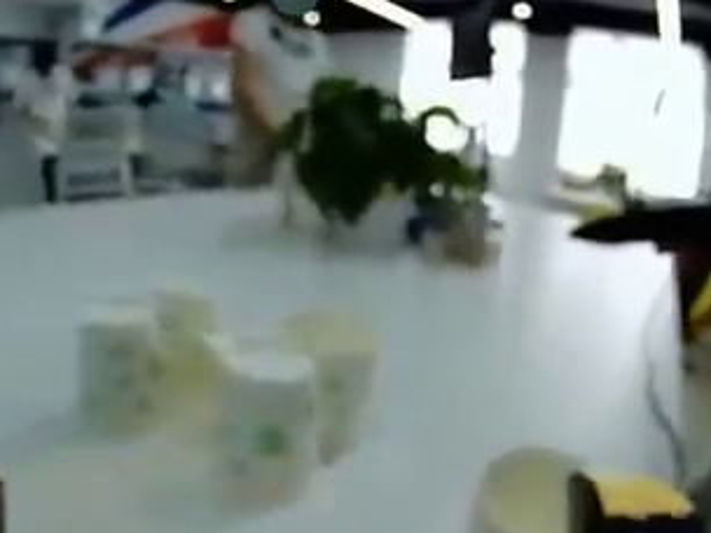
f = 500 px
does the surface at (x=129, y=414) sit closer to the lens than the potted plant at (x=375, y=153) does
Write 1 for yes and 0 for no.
1
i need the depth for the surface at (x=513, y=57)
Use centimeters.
about 491.8 cm
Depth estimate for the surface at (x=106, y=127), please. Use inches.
about 114.5 in
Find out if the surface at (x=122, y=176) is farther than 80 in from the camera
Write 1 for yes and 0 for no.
1
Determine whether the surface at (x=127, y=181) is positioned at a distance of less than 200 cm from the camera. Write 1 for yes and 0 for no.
0
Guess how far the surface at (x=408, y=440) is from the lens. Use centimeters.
about 35.0 cm
